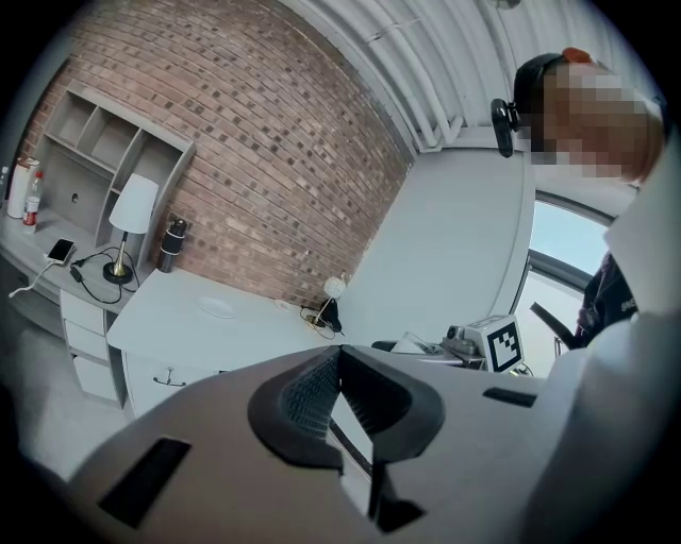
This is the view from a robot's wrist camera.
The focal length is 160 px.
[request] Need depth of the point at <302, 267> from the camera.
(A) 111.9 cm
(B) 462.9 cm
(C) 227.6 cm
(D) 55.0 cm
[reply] (A)
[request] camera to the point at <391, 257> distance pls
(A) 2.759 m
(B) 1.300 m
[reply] (B)
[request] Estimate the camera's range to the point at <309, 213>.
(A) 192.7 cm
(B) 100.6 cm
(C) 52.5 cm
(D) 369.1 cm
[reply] (B)
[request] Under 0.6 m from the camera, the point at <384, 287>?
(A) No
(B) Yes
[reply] (A)
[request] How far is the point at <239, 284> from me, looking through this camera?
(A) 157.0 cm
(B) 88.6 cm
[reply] (B)
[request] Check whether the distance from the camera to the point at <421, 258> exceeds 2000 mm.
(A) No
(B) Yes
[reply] (A)
